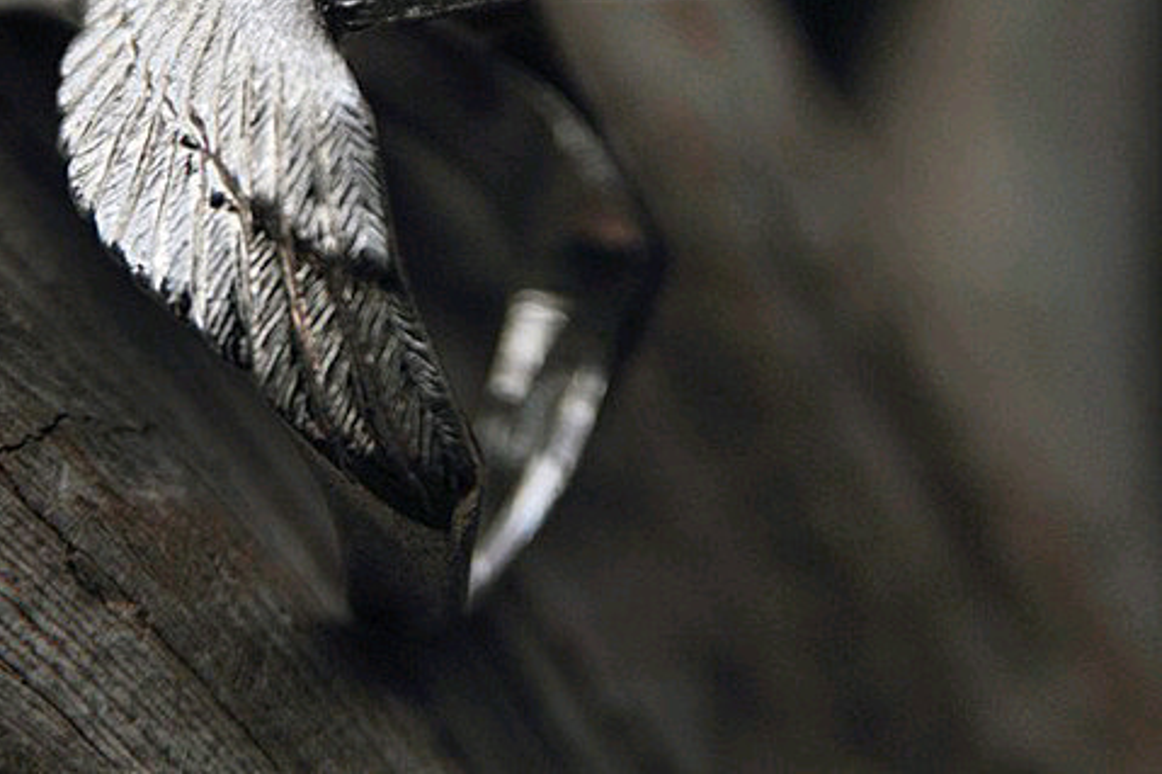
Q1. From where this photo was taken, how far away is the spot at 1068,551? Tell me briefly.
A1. About 11.1 cm.

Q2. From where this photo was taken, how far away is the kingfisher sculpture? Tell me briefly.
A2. About 6.9 cm.

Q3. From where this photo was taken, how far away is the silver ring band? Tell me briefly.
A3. About 9.2 cm.

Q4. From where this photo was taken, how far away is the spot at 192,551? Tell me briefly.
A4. About 7.6 cm.

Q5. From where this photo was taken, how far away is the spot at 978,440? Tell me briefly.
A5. About 11.0 cm.

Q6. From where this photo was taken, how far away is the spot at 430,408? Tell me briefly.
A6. About 6.9 cm.

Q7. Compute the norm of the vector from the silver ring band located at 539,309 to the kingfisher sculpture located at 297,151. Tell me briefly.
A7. Roughly 2.5 cm in a straight line.

